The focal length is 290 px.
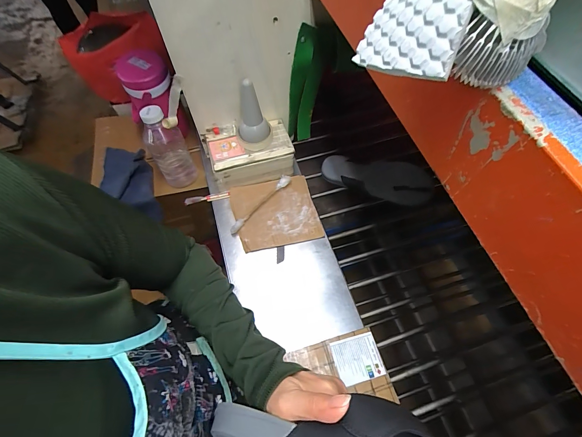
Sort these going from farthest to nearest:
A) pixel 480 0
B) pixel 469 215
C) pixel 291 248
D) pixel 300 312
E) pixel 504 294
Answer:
pixel 504 294 → pixel 291 248 → pixel 300 312 → pixel 469 215 → pixel 480 0

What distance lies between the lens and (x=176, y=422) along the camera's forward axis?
203 mm

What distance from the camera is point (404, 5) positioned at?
0.206 m

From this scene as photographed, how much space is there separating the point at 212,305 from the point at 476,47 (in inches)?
12.95

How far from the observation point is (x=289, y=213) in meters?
0.690

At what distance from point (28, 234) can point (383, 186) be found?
0.694m

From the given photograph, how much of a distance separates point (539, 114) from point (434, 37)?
0.092m

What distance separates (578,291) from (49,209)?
0.347m

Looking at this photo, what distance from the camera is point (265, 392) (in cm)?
24.7

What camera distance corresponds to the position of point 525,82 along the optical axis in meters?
0.208

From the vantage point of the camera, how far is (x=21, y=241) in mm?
167

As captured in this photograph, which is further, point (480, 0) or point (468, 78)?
point (468, 78)

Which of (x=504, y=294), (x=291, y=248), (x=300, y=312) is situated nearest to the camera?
(x=300, y=312)

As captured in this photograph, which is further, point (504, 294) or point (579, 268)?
point (504, 294)

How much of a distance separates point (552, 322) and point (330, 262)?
17.58 inches

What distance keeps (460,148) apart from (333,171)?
0.535 metres

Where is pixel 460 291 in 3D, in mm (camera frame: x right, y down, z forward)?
(553, 238, 938)

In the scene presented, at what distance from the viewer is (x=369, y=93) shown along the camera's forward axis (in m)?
0.871

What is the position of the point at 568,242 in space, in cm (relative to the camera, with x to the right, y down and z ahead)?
(18.0, 1.6, 18.7)

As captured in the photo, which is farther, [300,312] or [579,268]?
[300,312]

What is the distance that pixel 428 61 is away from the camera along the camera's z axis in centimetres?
19.2

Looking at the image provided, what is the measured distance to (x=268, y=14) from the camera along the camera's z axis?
506mm

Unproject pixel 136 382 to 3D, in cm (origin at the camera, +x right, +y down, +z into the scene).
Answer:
(-10.1, 10.7, 18.8)
